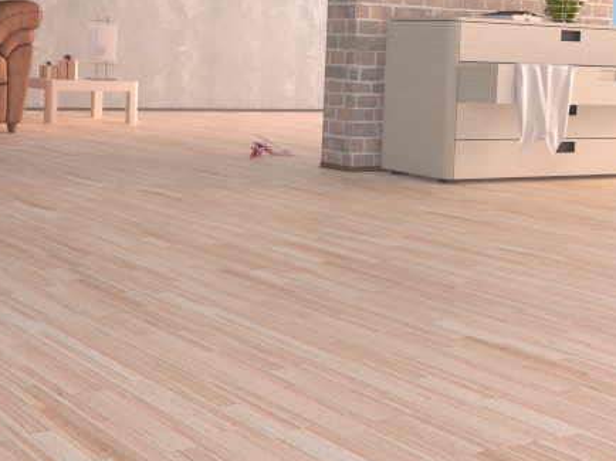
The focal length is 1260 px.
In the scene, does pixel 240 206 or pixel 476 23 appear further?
pixel 476 23

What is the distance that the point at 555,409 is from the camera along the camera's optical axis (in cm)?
178

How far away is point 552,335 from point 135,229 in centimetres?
135

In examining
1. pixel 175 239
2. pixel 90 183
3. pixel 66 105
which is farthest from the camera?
pixel 66 105

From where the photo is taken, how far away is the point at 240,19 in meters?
8.71

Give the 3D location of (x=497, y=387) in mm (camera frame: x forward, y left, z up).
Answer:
(1873, -277, -228)

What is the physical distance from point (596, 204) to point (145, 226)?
163 cm

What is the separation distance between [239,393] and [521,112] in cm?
285

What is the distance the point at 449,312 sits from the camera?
238 centimetres

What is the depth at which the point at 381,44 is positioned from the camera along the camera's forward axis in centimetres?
490

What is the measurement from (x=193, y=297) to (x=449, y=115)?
7.65 feet

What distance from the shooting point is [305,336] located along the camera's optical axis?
2.14 meters

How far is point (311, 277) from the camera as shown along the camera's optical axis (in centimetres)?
268

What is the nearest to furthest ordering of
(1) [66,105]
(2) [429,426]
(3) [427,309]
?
(2) [429,426]
(3) [427,309]
(1) [66,105]

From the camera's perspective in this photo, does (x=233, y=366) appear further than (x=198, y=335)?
No

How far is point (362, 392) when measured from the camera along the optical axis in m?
1.82

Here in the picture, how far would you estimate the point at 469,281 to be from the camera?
271 centimetres

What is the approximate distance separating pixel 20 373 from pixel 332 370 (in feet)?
1.51

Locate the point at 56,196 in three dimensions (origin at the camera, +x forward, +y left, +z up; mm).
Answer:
(3816, 764, 104)

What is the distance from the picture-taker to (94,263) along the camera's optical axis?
274 centimetres

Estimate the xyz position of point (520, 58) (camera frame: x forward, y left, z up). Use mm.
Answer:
(4705, -799, 646)

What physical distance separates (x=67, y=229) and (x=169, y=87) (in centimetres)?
539

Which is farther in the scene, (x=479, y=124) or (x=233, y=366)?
(x=479, y=124)
